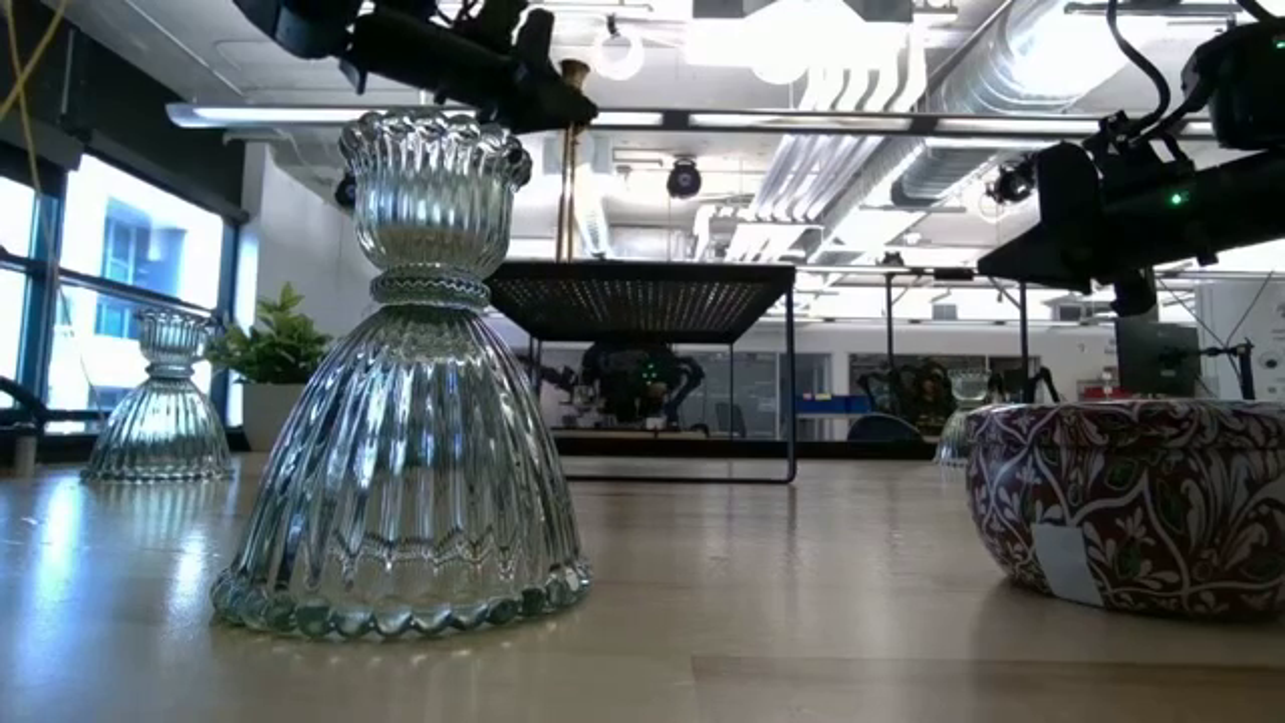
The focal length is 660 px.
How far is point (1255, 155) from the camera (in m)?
0.41
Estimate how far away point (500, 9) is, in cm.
57.6
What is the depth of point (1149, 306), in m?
0.52
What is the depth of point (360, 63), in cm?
52.7
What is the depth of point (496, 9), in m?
0.57
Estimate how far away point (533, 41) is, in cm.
51.5
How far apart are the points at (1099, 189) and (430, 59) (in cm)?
51.7
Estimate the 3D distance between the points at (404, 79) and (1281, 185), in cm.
62.4
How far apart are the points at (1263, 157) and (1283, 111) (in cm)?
2.7
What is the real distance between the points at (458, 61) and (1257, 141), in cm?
57.8
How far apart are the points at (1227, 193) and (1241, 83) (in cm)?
6.9
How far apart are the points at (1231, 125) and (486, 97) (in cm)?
54.4
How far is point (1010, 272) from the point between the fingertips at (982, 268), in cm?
3.1
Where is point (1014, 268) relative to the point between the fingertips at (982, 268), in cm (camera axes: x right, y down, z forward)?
0.9, 0.4, -3.1
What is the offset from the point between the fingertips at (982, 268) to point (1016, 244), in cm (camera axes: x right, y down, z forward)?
1.2, -1.5, -2.8
